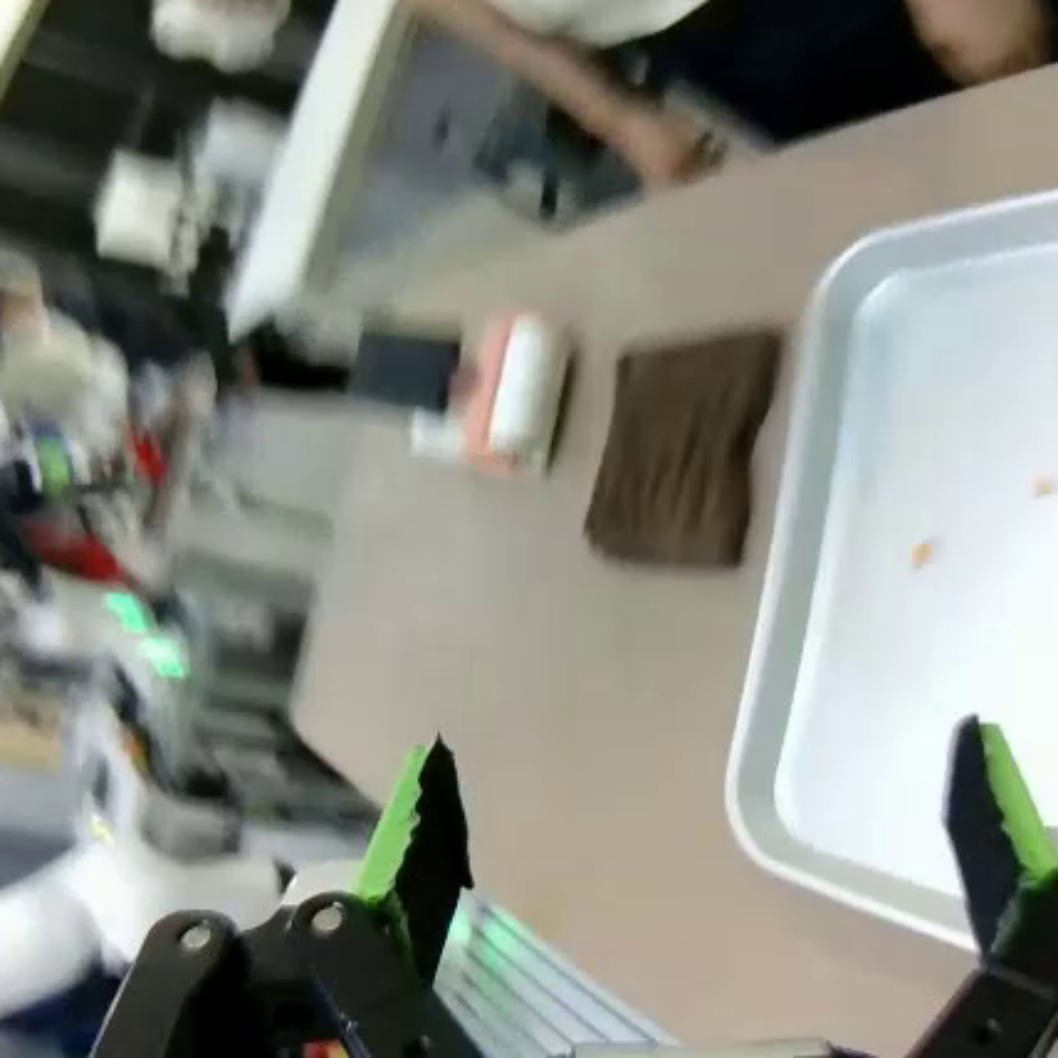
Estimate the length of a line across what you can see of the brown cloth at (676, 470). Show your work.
Physical size: about 15.2 cm
Edge pixels: (659, 562), (701, 341)
Size in pixels = sqrt((701 - 659)^2 + (562 - 341)^2) = 225 px
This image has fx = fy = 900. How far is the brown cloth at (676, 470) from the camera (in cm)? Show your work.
Depth = focal length * physical size / size in pixels = 900 * 15.2 / 225 = 60.8 cm
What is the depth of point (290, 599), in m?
2.685
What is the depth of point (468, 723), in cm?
73.9
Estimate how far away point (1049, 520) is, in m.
0.366
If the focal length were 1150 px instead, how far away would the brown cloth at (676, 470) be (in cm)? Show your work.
Depth = focal length * physical size / size in pixels = 1150 * 15.2 / 225 = 77.7 cm
